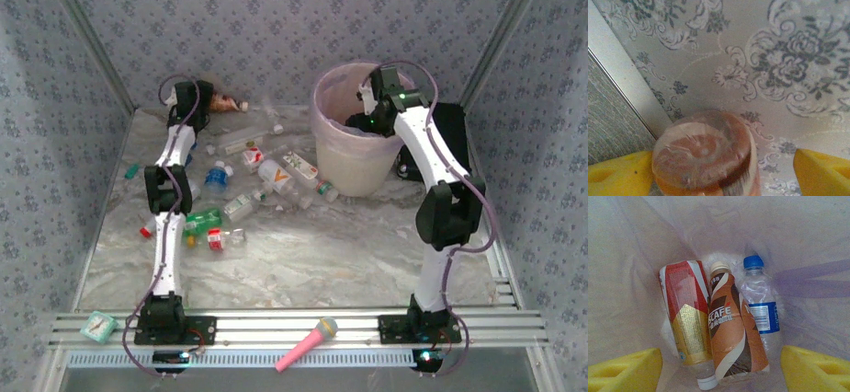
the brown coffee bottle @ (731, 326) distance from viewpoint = 6.0 in
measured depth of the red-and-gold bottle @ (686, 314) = 8.2 in
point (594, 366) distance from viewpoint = 2.7 in
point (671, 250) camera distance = 7.8 in
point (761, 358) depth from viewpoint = 5.6 in
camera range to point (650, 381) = 3.2 in
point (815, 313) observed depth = 7.0 in
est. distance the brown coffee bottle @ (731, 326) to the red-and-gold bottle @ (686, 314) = 3.1 in
